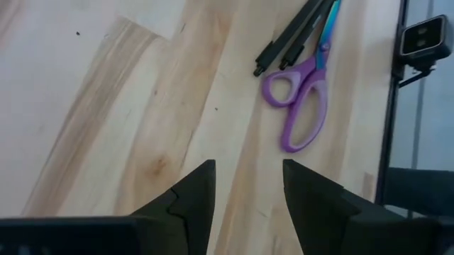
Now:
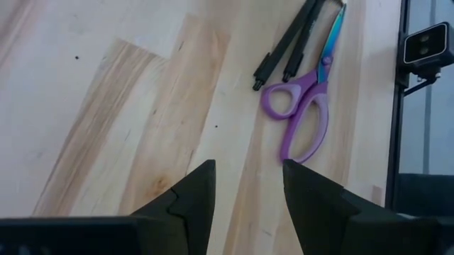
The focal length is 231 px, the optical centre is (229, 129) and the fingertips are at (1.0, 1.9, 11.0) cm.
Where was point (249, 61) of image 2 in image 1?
[251, 48]
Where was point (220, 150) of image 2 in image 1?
[220, 133]
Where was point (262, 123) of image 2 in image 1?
[261, 109]
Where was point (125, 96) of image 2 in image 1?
[126, 75]
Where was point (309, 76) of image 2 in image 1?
[308, 63]
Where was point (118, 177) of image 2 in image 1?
[118, 155]
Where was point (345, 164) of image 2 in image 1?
[340, 153]
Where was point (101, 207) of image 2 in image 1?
[102, 185]
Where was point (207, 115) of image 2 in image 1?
[207, 97]
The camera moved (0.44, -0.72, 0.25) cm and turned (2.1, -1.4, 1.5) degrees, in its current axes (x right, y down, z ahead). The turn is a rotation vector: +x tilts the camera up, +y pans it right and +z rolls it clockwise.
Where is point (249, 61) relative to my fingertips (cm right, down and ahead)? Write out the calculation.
Match in image 1: (251, 48)
Lens distortion: small
Without the rotation = (251, 48) rotated by (-2.1, 1.4, -1.5) degrees = (254, 57)
Parallax in x = 254 - 249 = 5 px, too small to triangulate
Depth ≈ 21.6 cm
Right of the camera = (x - centre x) * depth / focal length = (249 - 229) * 21.6 / 231 = 1.9 cm
Down from the camera = (y - centre y) * depth / focal length = (61 - 129) * 21.6 / 231 = -6.4 cm
From the fingertips = (right, down, depth) - fingertips = (1.9, -6.4, 21.6) - (1.0, 1.9, 11.0) = (0.9, -8.3, 10.6) cm
Between the fingers? no
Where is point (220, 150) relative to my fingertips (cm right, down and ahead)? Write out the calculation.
Match in image 1: (220, 133)
Lens distortion: small
Without the rotation = (220, 133) rotated by (-2.1, 1.4, -1.5) degrees = (226, 142)
Parallax in y = 142 - 150 = -8 px, too small to triangulate
Depth ≈ 19.3 cm
Right of the camera = (x - centre x) * depth / focal length = (220 - 229) * 19.3 / 231 = -0.8 cm
Down from the camera = (y - centre y) * depth / focal length = (150 - 129) * 19.3 / 231 = 1.8 cm
From the fingertips = (right, down, depth) - fingertips = (-0.8, 1.8, 19.3) - (1.0, 1.9, 11.0) = (-1.8, -0.1, 8.3) cm
Between the fingers? no
